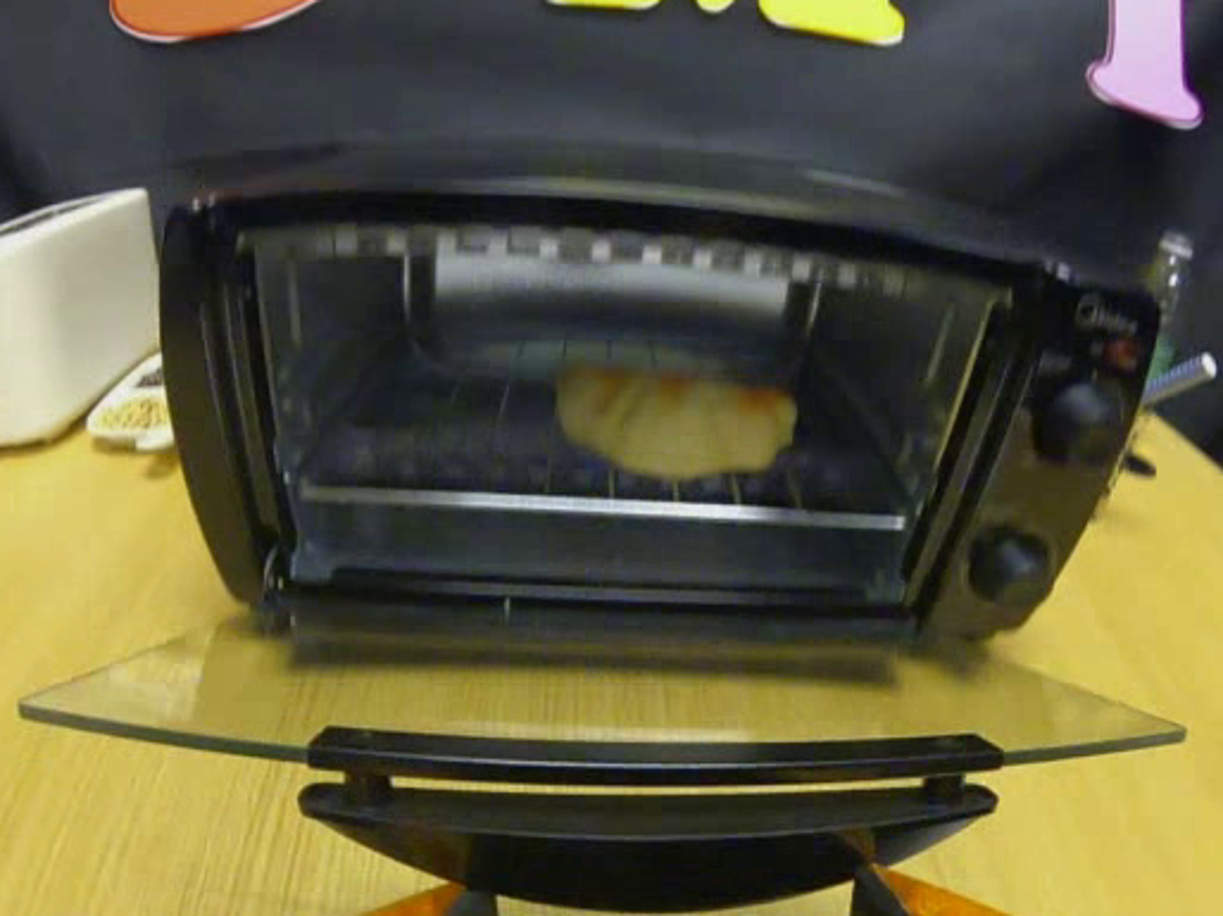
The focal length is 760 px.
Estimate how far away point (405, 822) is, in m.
0.113
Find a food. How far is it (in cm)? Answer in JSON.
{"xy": [684, 427], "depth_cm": 27.4}
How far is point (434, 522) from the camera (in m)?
0.264
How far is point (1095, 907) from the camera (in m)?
0.209
